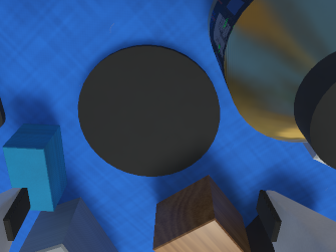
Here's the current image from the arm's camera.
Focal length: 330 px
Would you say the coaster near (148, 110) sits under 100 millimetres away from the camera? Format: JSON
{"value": false}
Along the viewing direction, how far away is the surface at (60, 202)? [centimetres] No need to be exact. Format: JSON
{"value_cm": 27}
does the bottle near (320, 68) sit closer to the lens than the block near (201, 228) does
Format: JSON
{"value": true}
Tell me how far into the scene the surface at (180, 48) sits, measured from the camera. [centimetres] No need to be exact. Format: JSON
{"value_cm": 21}
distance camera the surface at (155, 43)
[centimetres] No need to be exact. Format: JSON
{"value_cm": 21}
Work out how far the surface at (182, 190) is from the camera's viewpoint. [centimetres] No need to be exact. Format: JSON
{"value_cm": 25}
